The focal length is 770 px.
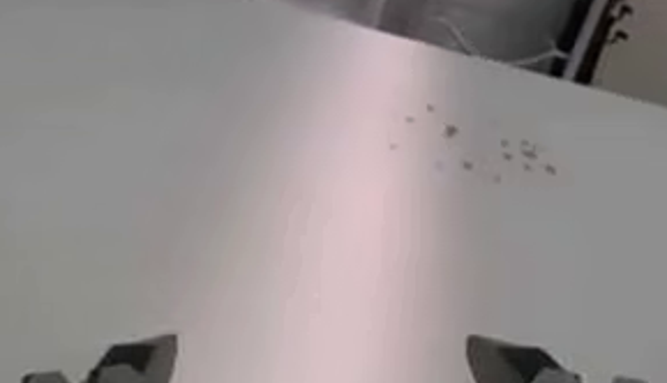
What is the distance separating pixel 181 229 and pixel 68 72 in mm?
165

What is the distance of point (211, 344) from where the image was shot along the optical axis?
0.312 m

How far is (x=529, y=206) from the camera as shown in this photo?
467 mm

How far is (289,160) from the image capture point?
17.50 inches

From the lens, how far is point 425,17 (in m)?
1.878

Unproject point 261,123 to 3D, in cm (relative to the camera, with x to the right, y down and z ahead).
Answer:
(-4.5, -4.2, 47.1)

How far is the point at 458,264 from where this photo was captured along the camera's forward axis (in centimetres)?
40.0

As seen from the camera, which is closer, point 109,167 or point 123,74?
point 109,167

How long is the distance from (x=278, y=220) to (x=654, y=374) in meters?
0.193

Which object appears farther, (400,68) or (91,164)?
(400,68)

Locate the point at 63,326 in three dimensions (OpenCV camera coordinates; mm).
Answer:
(-108, 54, 300)

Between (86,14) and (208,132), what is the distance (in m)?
0.168

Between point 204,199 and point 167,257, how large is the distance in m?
0.051

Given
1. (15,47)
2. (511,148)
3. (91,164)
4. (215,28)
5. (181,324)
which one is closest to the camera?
(181,324)

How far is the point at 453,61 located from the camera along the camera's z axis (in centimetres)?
63.0

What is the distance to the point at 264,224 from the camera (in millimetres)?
388

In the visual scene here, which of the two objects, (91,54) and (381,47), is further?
(381,47)

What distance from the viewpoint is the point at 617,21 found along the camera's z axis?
74.20 inches

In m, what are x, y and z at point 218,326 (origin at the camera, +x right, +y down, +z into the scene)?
(-0.049, 0.057, 0.321)

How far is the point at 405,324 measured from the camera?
1.154 ft

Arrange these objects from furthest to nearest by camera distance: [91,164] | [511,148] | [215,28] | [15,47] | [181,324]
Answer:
[215,28]
[511,148]
[15,47]
[91,164]
[181,324]

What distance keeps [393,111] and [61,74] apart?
0.220m

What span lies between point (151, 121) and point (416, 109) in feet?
0.629
